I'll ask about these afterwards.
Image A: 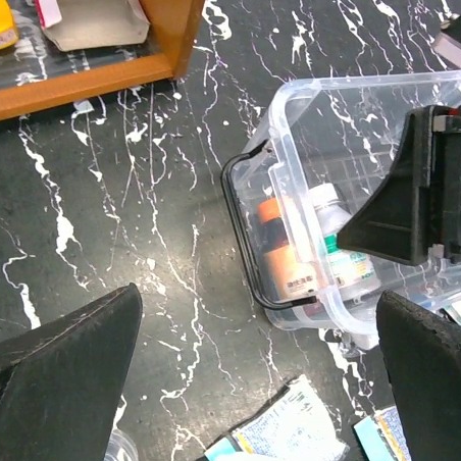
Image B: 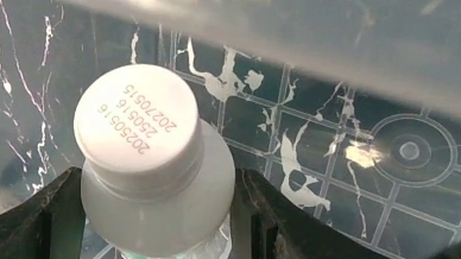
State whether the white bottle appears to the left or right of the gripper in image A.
right
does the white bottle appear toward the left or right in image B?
left
